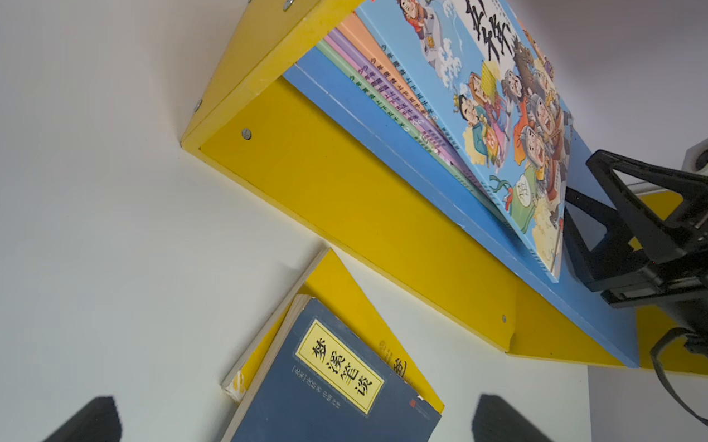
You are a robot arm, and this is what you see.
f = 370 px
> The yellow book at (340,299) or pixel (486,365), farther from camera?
pixel (486,365)
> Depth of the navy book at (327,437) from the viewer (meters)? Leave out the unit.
0.309
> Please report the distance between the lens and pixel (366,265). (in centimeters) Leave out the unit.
39.8
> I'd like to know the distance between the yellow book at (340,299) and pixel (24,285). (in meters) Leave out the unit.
0.242
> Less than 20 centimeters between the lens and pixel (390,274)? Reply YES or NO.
NO
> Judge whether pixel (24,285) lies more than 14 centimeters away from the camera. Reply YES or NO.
YES
